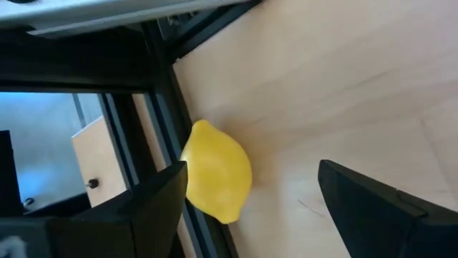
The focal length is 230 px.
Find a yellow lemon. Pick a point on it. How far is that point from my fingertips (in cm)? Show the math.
Where the fingertips would meet: pixel (253, 169), depth: about 10.9 cm
Yellow lemon: pixel (214, 181), depth: about 13.1 cm
Forward = object depth - fingertip depth = 13.1 - 10.9 = 2.2 cm
Right of the fingertips: about -2.0 cm
Down from the fingertips: about 1.1 cm
Total distance = sqrt(forward^2 + right^2 + down^2) = sqrt(2.2^2 + (-2.0)^2 + 1.1^2) = 3.2 cm
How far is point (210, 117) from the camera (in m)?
0.17
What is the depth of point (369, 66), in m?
0.12
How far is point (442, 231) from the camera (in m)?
0.05
